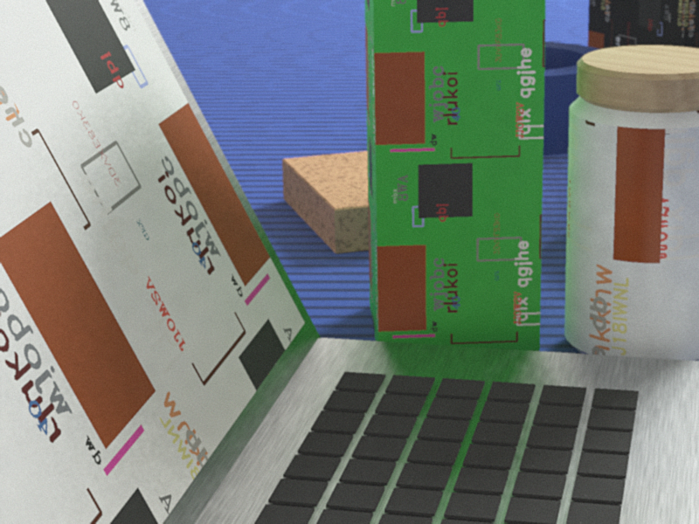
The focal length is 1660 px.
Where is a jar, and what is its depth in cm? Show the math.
Pixel: (634, 204)
Edges: (631, 46), (631, 356)
Apparent size = 356 - 46 = 310 px
Real size ≈ 12.4 cm
Depth = focal length · real size / apparent size = 1660 · 12.4 / 310 = 66.4 cm
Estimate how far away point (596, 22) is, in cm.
111.5
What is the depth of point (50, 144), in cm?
53.1
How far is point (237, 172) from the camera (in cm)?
96.5
